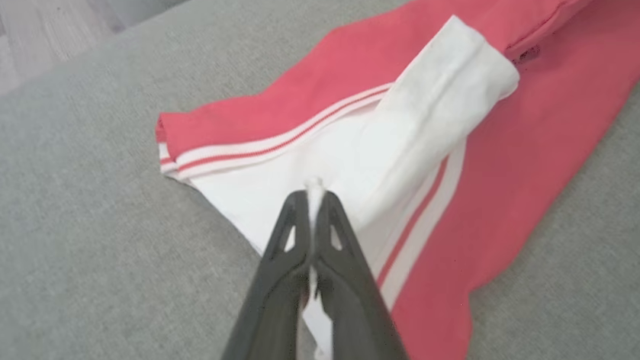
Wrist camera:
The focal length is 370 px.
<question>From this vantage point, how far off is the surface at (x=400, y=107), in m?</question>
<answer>0.163 m</answer>
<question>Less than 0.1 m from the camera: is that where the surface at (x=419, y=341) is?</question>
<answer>no</answer>
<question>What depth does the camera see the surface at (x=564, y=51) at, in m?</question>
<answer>0.223 m</answer>
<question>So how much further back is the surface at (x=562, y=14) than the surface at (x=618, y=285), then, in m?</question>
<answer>0.034 m</answer>
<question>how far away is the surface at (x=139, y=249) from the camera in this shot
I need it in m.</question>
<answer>0.193 m</answer>
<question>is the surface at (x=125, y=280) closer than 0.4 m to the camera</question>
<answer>yes</answer>
